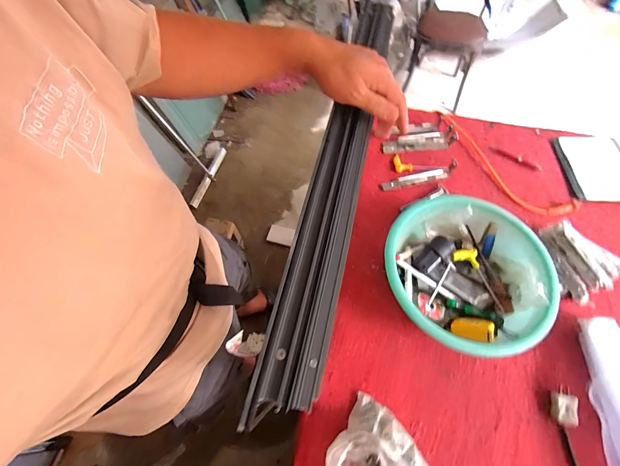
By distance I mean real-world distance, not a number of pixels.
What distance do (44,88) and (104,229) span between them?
112 millimetres

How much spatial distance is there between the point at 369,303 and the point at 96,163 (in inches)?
21.55

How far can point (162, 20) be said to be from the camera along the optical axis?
1.180 feet

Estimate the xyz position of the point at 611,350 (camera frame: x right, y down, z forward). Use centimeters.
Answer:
(57.1, 22.3, 55.5)

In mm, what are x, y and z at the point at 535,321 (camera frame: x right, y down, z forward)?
(401, 157, 522)

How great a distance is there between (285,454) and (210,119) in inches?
82.48

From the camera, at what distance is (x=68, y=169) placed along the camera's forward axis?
226 mm

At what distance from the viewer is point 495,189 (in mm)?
778

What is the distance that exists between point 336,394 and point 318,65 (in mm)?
562

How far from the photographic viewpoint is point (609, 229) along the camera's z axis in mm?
739

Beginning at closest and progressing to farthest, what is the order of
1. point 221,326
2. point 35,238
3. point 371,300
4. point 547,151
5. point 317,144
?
point 35,238 → point 221,326 → point 371,300 → point 547,151 → point 317,144

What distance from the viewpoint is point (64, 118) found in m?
0.226

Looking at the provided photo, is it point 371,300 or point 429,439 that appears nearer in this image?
point 429,439

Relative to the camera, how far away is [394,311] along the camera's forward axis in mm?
630

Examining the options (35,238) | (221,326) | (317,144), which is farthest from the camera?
(317,144)

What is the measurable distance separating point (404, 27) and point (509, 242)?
2.032m

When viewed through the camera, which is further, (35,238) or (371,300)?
(371,300)

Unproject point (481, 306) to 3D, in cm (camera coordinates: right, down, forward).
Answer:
(35.4, 15.1, 60.5)

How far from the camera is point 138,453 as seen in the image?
4.072 feet

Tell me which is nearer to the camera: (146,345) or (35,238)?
(35,238)

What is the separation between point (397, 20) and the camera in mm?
2050

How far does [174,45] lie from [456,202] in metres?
0.593

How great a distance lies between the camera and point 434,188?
2.536ft
